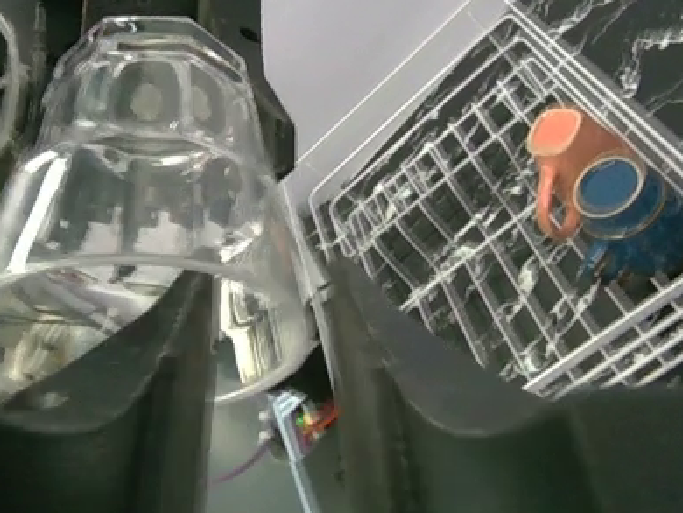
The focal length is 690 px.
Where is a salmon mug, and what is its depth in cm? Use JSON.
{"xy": [568, 137], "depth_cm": 51.1}
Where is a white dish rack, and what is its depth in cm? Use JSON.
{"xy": [433, 212], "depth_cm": 74.8}
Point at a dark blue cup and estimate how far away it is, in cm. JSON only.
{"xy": [647, 233], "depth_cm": 46.4}
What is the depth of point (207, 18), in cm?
23.2
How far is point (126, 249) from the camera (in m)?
0.119
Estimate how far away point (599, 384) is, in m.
0.513
